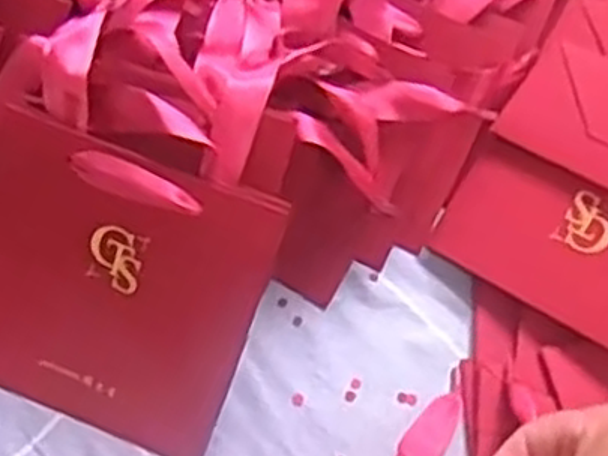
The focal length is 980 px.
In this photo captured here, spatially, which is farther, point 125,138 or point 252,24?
point 252,24

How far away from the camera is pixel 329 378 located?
506 mm

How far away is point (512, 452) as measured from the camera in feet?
1.40

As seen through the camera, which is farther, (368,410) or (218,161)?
(368,410)

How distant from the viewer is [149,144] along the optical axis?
448 millimetres

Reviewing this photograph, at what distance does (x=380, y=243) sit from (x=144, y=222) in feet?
0.46

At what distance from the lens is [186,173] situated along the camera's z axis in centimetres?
44.9

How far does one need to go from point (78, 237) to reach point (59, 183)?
0.089 ft

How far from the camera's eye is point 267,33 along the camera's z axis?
1.658 ft

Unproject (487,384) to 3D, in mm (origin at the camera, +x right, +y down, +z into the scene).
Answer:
(93, 79, 496)

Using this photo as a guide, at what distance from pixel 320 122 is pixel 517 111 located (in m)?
0.12

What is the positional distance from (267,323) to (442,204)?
11.7cm

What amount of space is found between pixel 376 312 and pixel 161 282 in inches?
4.84

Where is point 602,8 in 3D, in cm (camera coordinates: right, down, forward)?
(17.3, -12.7, 56.5)

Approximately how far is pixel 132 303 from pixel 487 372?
18.1cm

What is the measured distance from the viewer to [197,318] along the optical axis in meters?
0.47

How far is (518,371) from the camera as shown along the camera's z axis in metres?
0.50

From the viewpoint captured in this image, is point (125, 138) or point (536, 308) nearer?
point (125, 138)

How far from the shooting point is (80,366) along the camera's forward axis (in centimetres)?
48.2

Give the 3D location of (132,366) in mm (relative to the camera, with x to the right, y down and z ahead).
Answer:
(-83, 67, 477)

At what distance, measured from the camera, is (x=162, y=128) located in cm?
44.4
